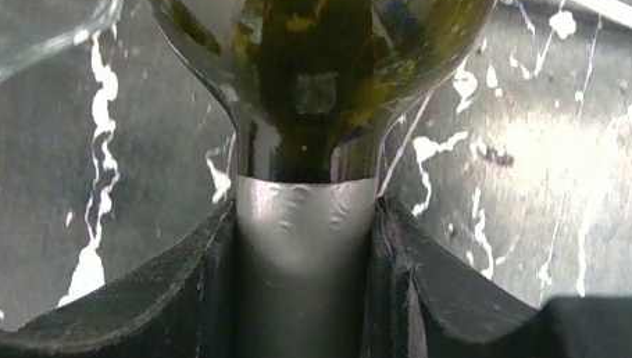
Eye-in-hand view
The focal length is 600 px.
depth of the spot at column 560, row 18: 154mm
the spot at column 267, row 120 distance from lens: 111mm
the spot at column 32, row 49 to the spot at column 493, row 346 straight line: 131mm
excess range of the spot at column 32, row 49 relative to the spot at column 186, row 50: 31mm
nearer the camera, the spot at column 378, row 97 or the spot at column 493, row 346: the spot at column 493, row 346
